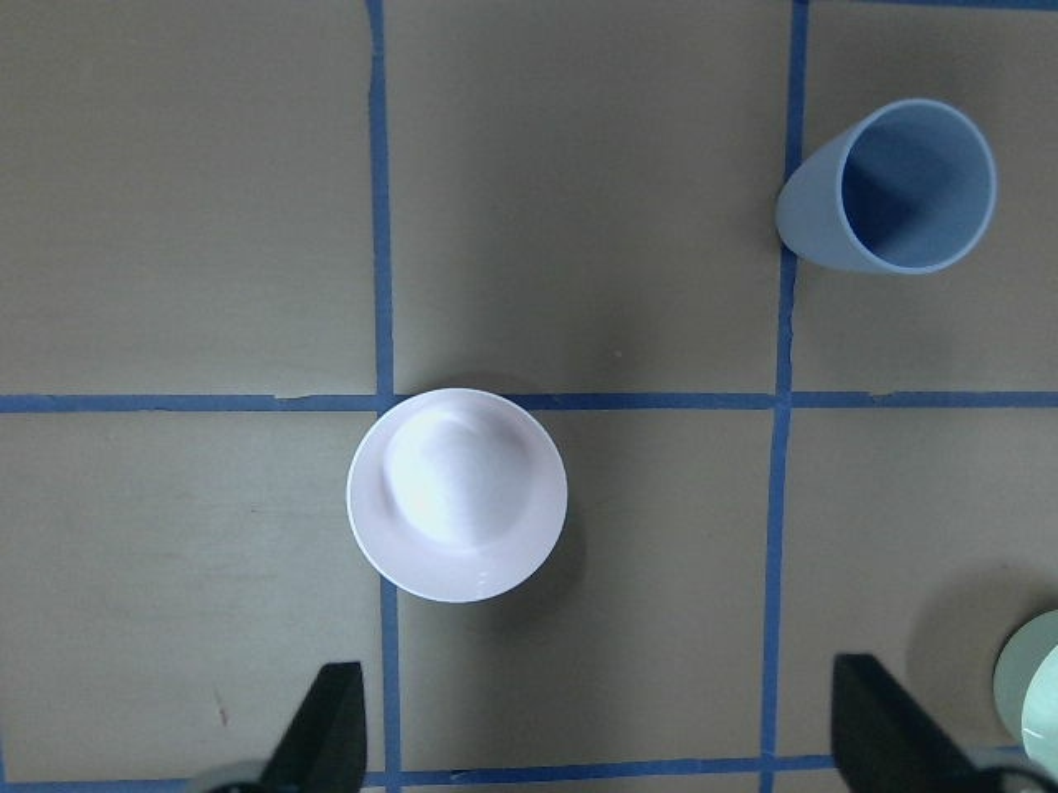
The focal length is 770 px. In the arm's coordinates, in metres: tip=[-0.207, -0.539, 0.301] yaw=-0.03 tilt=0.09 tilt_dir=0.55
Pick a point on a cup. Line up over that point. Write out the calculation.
Cup: pixel (895, 197)
Going straight down, the gripper lands at: (522, 466)
Error right in the picture ≈ 0.205 m
Error up in the picture ≈ 0.146 m
Picture right, in the arm's axes = (cos(yaw), sin(yaw)) = (cos(-0.03), sin(-0.03)) = (1.000, -0.030)
Picture up, in the arm's axes = (-sin(yaw), cos(yaw)) = (0.030, 1.000)
Move = error right × picture right + error up × picture up = 0.205 × (1.000, -0.030) + 0.146 × (0.030, 1.000) = (0.209, 0.140) m
New position = tip + move = (-0.207, -0.539) + (0.209, 0.140) = (0.002, -0.399) m
Distance to move = √(0.209² + 0.140²) = 0.252 m
Lined up before the move (within 0.02 m)? 0.252 ≥ 0.02, so no
